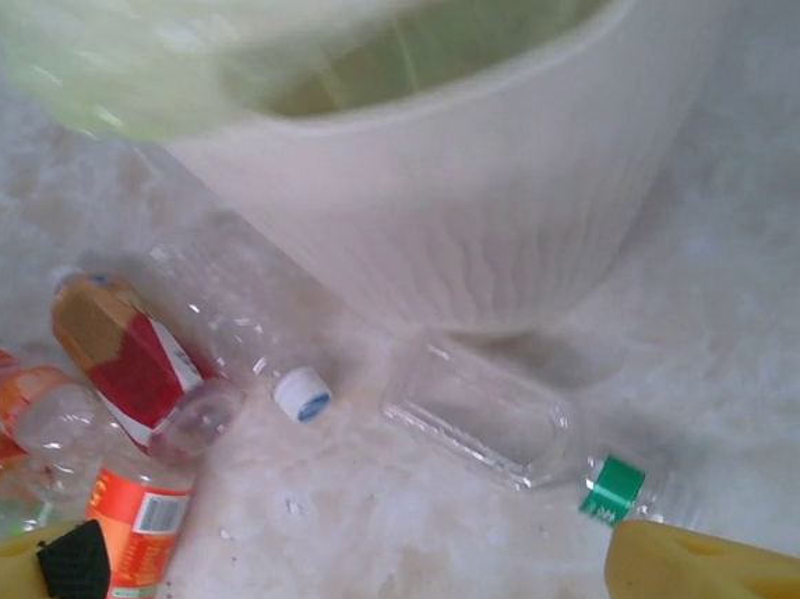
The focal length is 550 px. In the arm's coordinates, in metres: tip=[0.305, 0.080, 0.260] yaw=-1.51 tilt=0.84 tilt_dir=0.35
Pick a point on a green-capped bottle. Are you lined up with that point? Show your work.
Green-capped bottle: at (486, 419)
Going straight down, the gripper lands at: (486, 541)
Gap right in the picture ≈ 0.006 m
Gap up in the picture ≈ 0.071 m
Picture right, in the arm's axes = (cos(yaw), sin(yaw)) = (cos(-1.51), sin(-1.51)) = (0.061, -0.998)
Picture up, in the arm's axes = (-sin(yaw), cos(yaw)) = (0.998, 0.061)
Move = gap right · picture right + gap up · picture up = 0.006 · (0.061, -0.998) + 0.071 · (0.998, 0.061) = (0.071, -0.002) m
Target = tip + move = (0.305, 0.080) + (0.071, -0.002) = (0.376, 0.078) m
Length of the move = √(0.071² + (-0.002)²) = 0.071 m
Lined up (within 0.02 m)? 0.071 ≥ 0.02, so no
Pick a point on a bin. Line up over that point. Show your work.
Bin: at (465, 196)
Going straight down, the gripper lands at: (486, 541)
Gap right in the picture ≈ 0.019 m (as if seen from straight overhead; perspective puts the point's pixel left of the landing spot)
Gap up in the picture ≈ 0.102 m
Picture right, in the arm's axes = (cos(yaw), sin(yaw)) = (cos(-1.51), sin(-1.51)) = (0.061, -0.998)
Picture up, in the arm's axes = (-sin(yaw), cos(yaw)) = (0.998, 0.061)
Move = gap right · picture right + gap up · picture up = 0.019 · (0.061, -0.998) + 0.102 · (0.998, 0.061) = (0.103, -0.013) m
Target = tip + move = (0.305, 0.080) + (0.103, -0.013) = (0.408, 0.067) m
Length of the move = √(0.103² + (-0.013)²) = 0.104 m
Lined up to begin with (within 0.02 m)? 0.104 ≥ 0.02, so no
